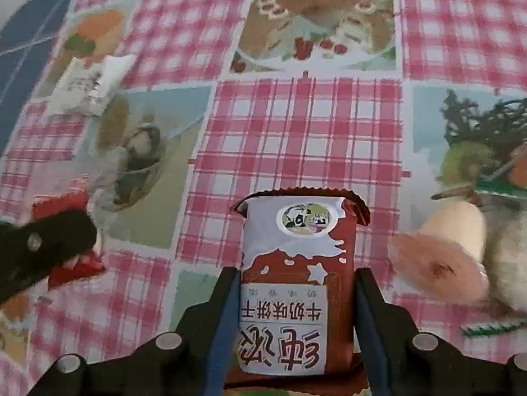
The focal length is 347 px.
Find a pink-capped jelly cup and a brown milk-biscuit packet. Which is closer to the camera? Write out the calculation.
Pink-capped jelly cup: pixel (446, 253), depth ~ 12.7 cm
Brown milk-biscuit packet: pixel (298, 289), depth ~ 9.8 cm
Comparison: 9.8 < 12.7
Closer: brown milk-biscuit packet
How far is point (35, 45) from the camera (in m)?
0.347
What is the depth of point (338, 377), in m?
0.091
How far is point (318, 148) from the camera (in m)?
0.197
